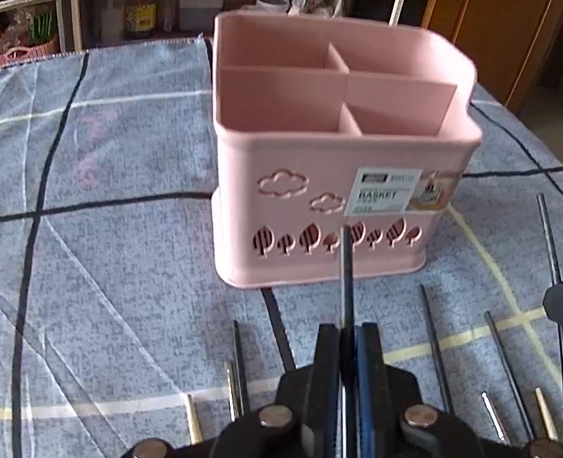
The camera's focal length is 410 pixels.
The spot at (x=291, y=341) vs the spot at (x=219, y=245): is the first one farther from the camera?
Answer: No
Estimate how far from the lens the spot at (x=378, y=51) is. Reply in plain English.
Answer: The spot at (x=378, y=51) is at a depth of 24.6 centimetres.
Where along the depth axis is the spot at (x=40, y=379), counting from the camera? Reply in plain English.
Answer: The camera sees the spot at (x=40, y=379) at a depth of 19.1 centimetres.
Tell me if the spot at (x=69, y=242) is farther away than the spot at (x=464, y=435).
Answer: Yes
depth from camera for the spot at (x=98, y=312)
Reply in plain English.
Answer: The depth of the spot at (x=98, y=312) is 22.7 centimetres.
